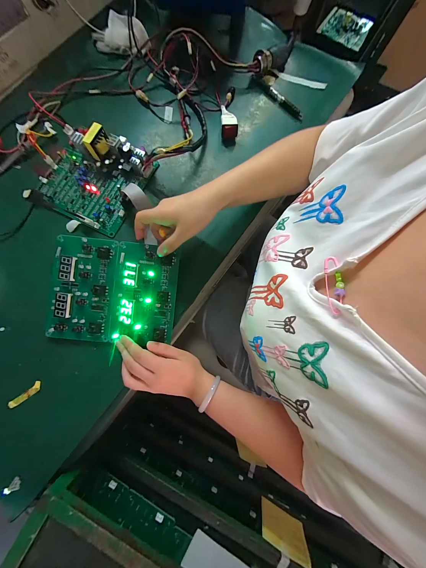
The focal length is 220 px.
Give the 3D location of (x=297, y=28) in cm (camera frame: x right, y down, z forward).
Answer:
(39.4, -119.1, 101.4)

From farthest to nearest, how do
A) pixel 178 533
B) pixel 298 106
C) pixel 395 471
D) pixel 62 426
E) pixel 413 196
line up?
pixel 298 106 → pixel 178 533 → pixel 62 426 → pixel 413 196 → pixel 395 471

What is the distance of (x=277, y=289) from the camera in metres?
0.26

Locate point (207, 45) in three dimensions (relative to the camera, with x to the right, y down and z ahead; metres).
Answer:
(-0.012, -0.473, 0.430)

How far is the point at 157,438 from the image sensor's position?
1.969 ft

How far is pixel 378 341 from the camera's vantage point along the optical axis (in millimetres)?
164

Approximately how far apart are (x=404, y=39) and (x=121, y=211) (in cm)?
90.9

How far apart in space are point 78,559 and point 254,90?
842 millimetres

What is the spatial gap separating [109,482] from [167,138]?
0.67 meters

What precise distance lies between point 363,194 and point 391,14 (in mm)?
770

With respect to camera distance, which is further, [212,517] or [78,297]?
[212,517]

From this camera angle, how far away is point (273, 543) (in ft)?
1.34

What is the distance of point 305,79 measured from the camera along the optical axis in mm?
467

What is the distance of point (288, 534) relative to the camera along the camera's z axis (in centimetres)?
43.6

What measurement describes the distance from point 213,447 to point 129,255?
2.193 feet

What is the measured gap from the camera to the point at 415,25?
0.57 m

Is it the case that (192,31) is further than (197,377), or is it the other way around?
(192,31)

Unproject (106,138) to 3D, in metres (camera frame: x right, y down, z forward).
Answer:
(-0.190, -0.260, 0.388)

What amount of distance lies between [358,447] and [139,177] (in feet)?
1.58

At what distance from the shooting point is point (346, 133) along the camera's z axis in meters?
0.28

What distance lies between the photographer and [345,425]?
0.18 meters

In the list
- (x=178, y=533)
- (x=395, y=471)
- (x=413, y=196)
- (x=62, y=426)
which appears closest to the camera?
(x=395, y=471)
